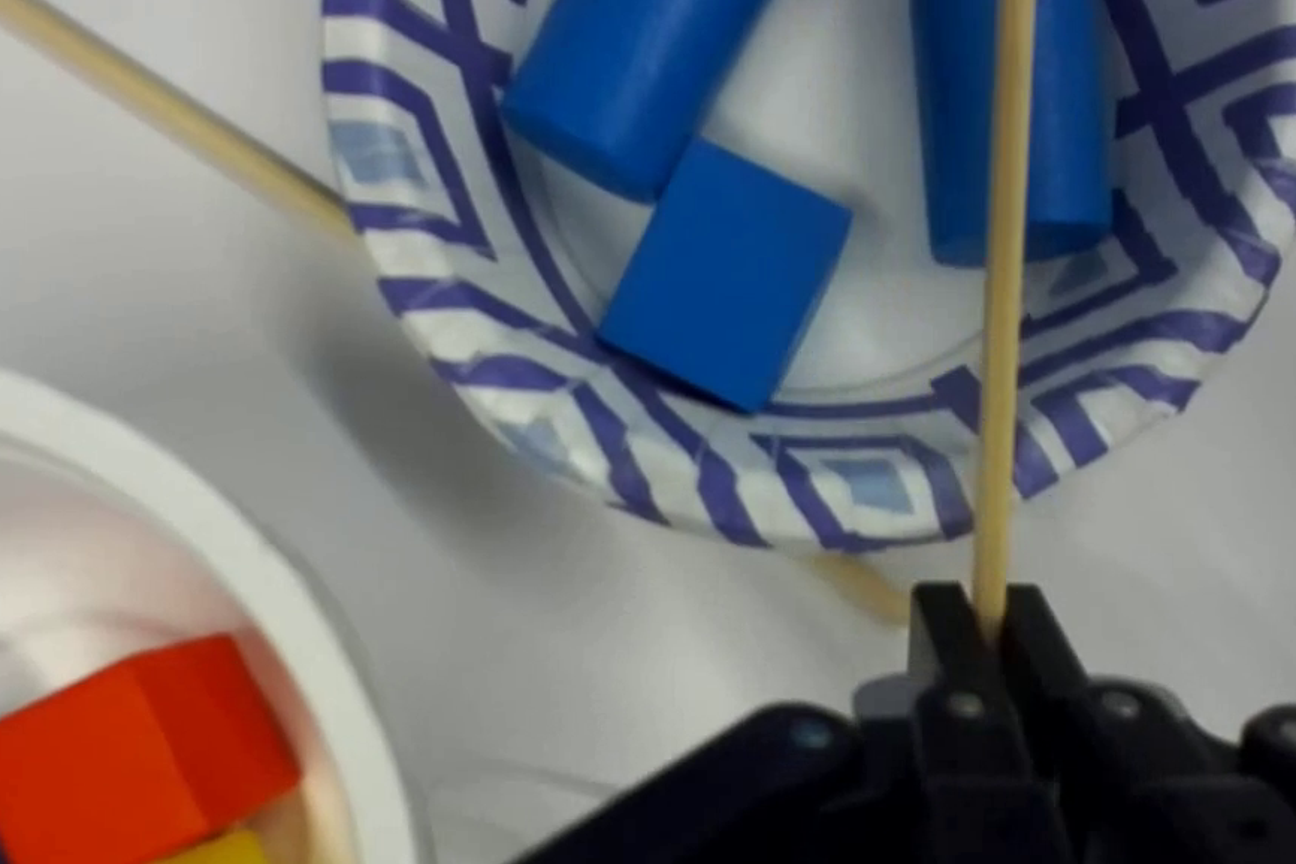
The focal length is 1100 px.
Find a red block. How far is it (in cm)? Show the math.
Position in the image: (139, 761)
Edges: (88, 678), (171, 853)
Span in the image = √((171 - 88)² + (853 - 678)²) = 194 px
Actual span ≈ 2.8 cm
Distance from the camera = focal length × actual span / span in the image = 1100 × 2.8 / 194 = 15.9 cm
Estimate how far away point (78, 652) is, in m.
0.191
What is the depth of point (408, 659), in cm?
19.8
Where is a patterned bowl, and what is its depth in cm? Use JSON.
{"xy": [830, 474], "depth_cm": 16.7}
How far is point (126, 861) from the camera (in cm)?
16.0
